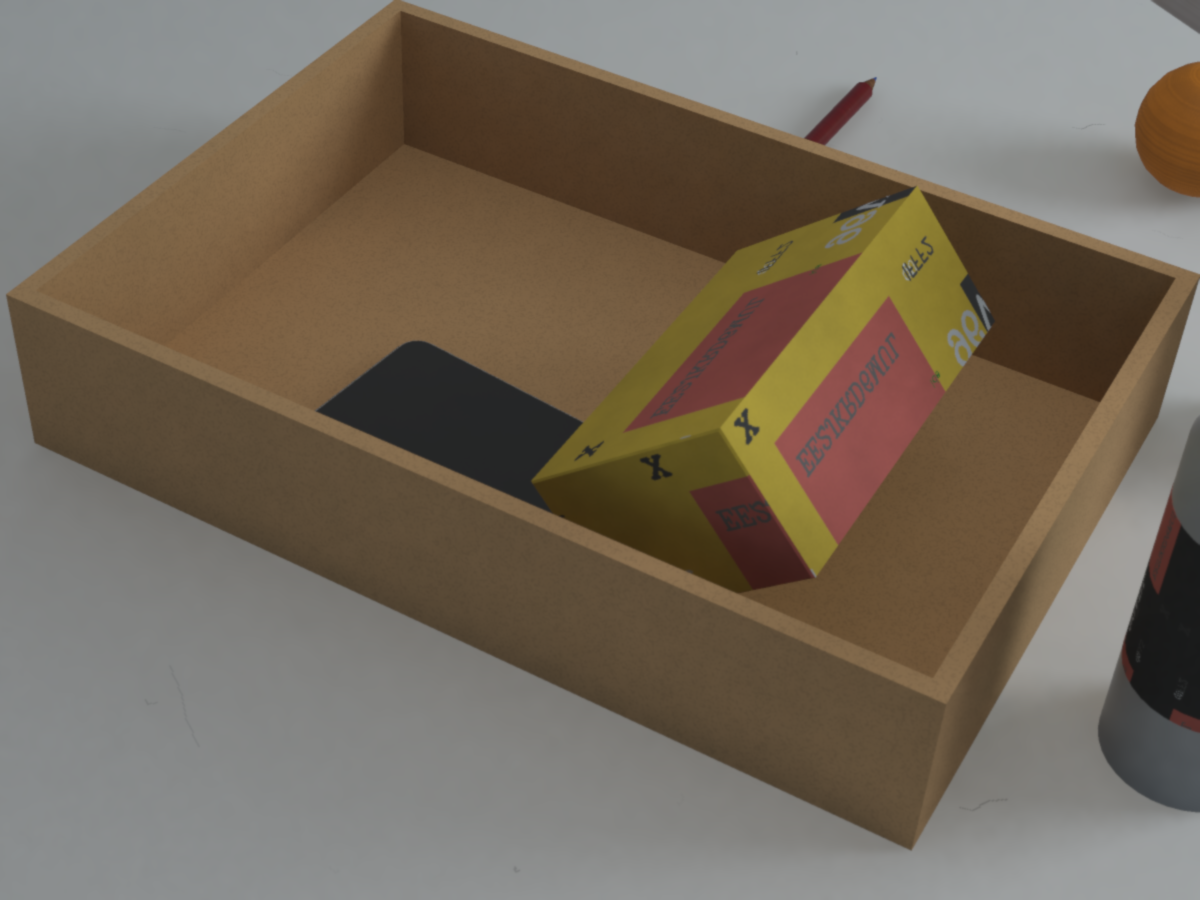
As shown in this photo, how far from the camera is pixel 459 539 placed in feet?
2.35

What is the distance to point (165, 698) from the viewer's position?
72.4 centimetres

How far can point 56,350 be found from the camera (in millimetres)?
773

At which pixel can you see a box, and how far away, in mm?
(777, 399), 695 mm

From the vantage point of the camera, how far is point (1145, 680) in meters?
0.69

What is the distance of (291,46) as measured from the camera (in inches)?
41.16

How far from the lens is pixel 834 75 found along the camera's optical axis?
1.05m

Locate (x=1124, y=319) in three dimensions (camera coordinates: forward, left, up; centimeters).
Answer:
(83.0, -21.2, 5.3)

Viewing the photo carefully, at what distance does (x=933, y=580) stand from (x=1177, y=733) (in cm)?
12.4

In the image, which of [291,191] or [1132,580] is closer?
[1132,580]

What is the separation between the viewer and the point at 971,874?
2.240 feet

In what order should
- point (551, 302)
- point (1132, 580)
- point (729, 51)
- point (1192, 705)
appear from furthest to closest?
point (729, 51)
point (551, 302)
point (1132, 580)
point (1192, 705)

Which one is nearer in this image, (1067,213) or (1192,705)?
(1192,705)

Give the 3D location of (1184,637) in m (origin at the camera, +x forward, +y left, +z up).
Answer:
(0.660, -0.188, -0.060)

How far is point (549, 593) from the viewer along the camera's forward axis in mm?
707

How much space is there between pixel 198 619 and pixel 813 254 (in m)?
0.27

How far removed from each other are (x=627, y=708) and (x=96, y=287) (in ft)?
0.89

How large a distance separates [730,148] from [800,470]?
0.23m
